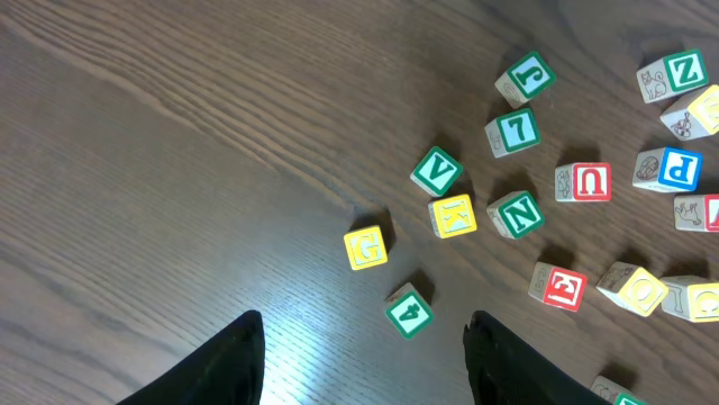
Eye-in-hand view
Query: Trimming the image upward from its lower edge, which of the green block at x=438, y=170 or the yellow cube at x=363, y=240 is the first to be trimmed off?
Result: the yellow cube
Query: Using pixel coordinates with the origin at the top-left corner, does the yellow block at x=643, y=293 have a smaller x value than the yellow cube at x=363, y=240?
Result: no
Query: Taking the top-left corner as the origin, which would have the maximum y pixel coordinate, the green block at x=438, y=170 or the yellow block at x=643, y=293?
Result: the yellow block
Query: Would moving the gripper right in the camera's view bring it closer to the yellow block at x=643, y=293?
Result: yes
